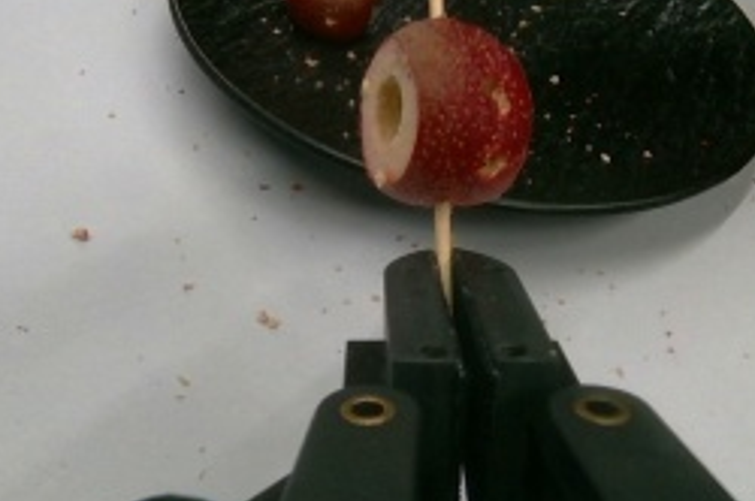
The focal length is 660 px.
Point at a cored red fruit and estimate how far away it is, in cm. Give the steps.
Location: (448, 104)
Edges: (446, 19), (446, 200)
Span in the image = 200 − 19 = 181 px
Actual span ≈ 2.4 cm
Depth = focal length × actual span ÷ span in the image = 660 × 2.4 ÷ 181 = 8.8 cm
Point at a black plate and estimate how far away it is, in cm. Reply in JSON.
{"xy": [635, 40], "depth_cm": 24.4}
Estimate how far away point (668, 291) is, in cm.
18.3
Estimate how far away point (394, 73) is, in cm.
8.8
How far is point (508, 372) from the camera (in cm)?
7.2
